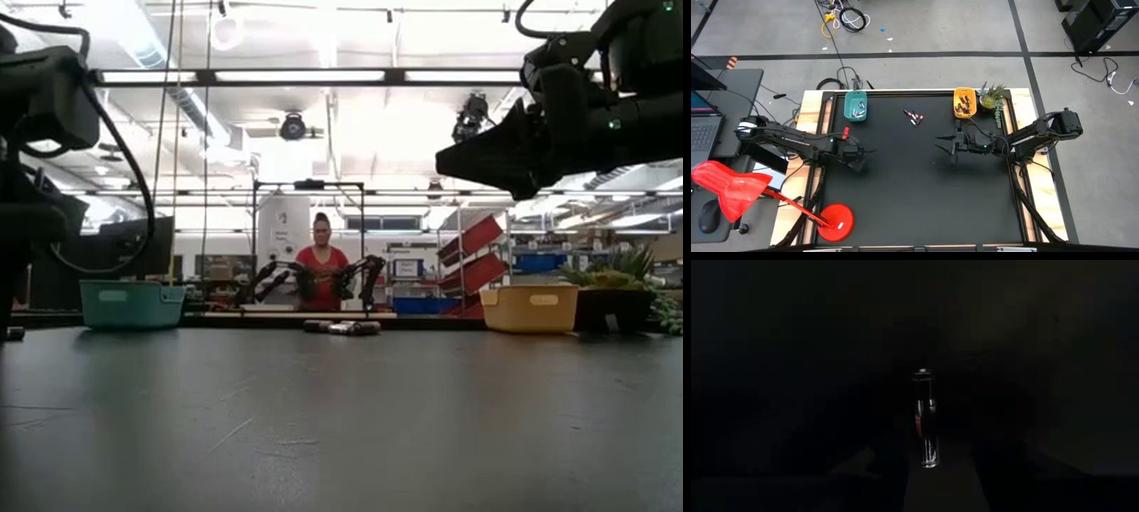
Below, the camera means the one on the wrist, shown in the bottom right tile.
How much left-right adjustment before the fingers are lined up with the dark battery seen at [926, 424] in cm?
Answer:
0.5 left
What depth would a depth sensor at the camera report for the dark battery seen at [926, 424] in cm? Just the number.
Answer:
10.5
